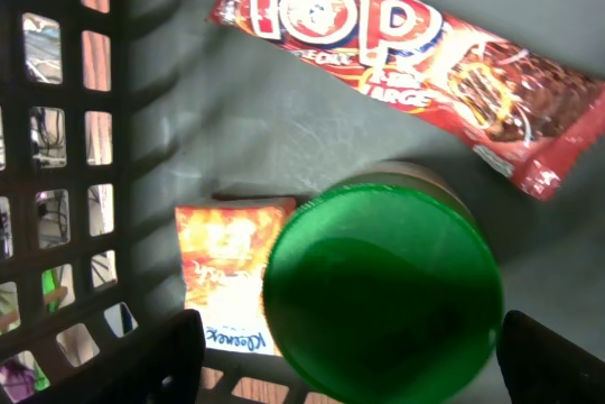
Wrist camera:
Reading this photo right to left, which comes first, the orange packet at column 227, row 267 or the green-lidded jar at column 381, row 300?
The green-lidded jar
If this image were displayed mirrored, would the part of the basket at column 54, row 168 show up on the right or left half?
Right
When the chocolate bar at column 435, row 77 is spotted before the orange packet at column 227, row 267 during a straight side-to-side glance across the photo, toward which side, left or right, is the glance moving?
Left
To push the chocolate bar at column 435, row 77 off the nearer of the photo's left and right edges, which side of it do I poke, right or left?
Left
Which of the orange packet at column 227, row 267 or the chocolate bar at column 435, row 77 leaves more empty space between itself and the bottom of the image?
The chocolate bar
